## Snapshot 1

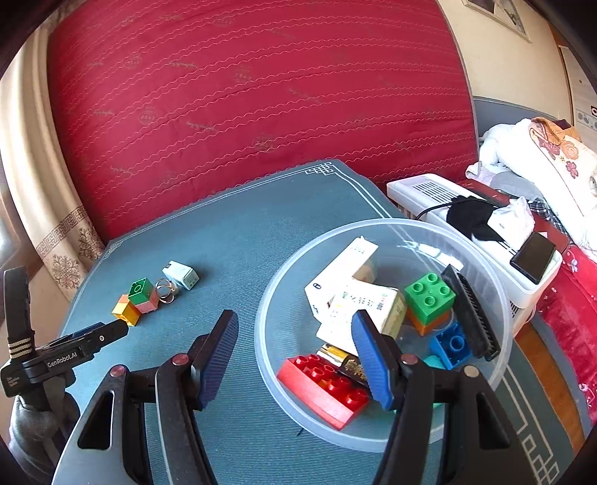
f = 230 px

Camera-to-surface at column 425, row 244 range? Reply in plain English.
The surface at column 425, row 244 lies at roughly 21.9 cm from the camera.
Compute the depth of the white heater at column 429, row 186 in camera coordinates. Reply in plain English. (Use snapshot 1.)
Along the camera's viewing axis, the white heater at column 429, row 186 is 57.5 cm out.
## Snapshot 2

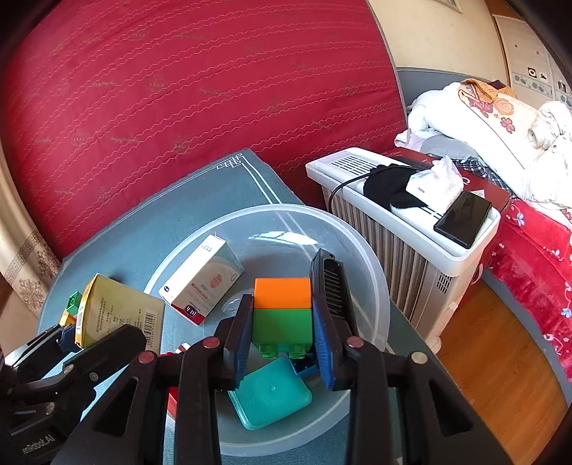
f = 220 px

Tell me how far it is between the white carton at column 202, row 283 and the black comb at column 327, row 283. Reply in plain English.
The real-world distance between the white carton at column 202, row 283 and the black comb at column 327, row 283 is approximately 10.4 cm.
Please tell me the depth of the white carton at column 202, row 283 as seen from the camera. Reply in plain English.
The distance between the lens and the white carton at column 202, row 283 is 17.8 cm.
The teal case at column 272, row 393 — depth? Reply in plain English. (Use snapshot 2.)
From where the picture was taken, the teal case at column 272, row 393 is about 11.8 cm away.
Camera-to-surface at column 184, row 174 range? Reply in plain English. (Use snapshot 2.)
The surface at column 184, row 174 has a depth from the camera of 61.2 cm.
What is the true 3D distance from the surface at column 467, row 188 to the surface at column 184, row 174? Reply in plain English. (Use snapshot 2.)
The estimated distance from the surface at column 184, row 174 to the surface at column 467, row 188 is 85.6 cm.
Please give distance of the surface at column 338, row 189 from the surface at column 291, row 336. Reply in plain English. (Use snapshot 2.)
Taking depth into account, the surface at column 338, row 189 and the surface at column 291, row 336 are 43.9 cm apart.
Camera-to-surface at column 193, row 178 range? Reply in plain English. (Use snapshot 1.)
The range from the camera to the surface at column 193, row 178 is 62.0 cm.
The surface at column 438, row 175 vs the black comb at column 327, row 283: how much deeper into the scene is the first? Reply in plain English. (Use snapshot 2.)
The surface at column 438, row 175 is more remote from the camera than the black comb at column 327, row 283 by 15.5 cm.
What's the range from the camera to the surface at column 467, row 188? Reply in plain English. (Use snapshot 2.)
The surface at column 467, row 188 is at a depth of 45.2 cm.
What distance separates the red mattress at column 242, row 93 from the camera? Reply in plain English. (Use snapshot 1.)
The red mattress at column 242, row 93 sits 52.6 cm from the camera.
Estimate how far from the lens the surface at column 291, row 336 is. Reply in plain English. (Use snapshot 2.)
In camera coordinates, the surface at column 291, row 336 has a depth of 10.6 cm.
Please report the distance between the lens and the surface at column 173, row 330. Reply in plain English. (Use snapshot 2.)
The distance from the camera to the surface at column 173, row 330 comes out to 19.1 cm.
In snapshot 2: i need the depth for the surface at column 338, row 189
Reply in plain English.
Judging by eye, the surface at column 338, row 189 is 48.8 cm from the camera.
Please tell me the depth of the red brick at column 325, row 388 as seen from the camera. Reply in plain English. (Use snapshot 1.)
The camera sees the red brick at column 325, row 388 at a depth of 13.1 cm.
